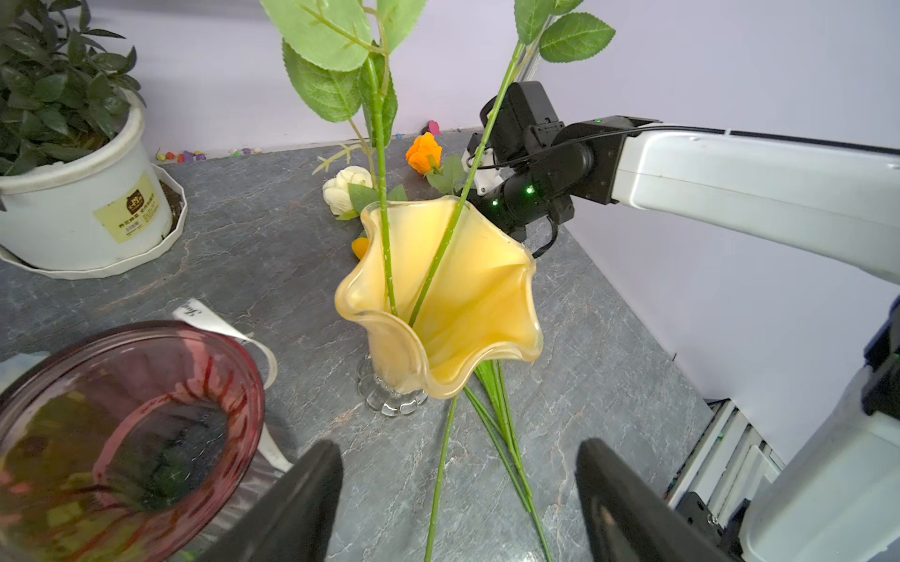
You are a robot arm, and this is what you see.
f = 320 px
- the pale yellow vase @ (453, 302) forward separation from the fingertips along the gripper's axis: 18 cm
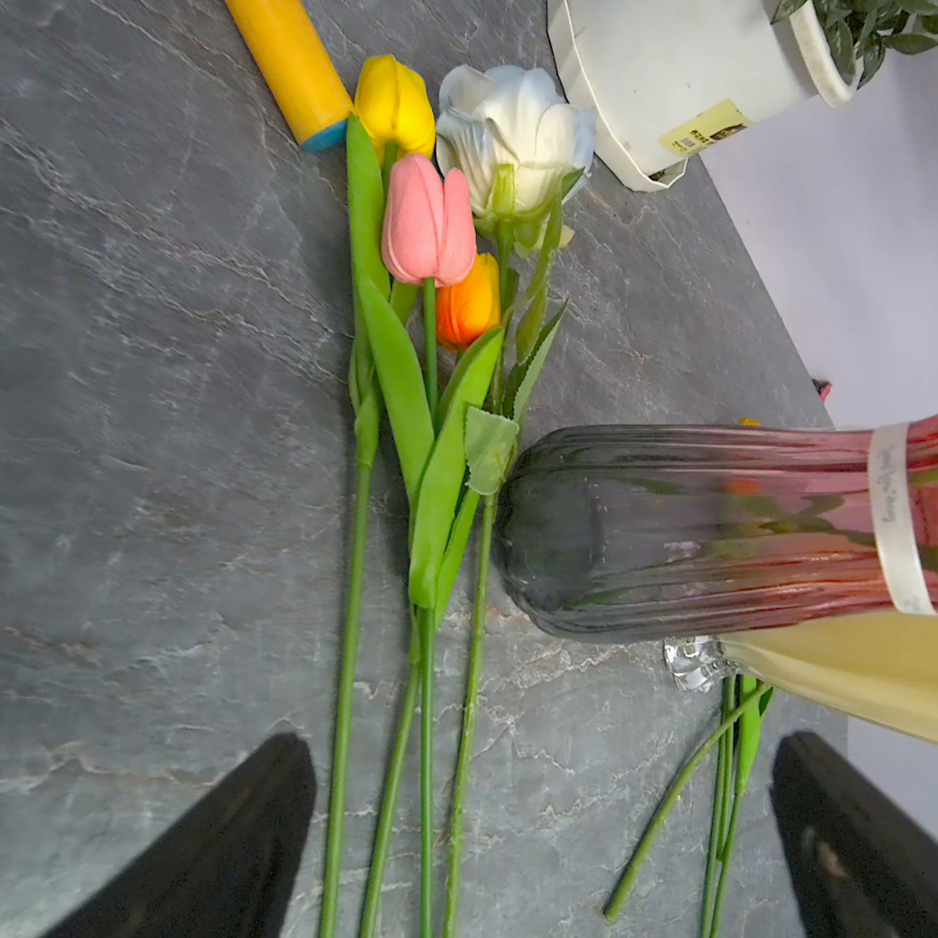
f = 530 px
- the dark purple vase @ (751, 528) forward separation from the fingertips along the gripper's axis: 10 cm
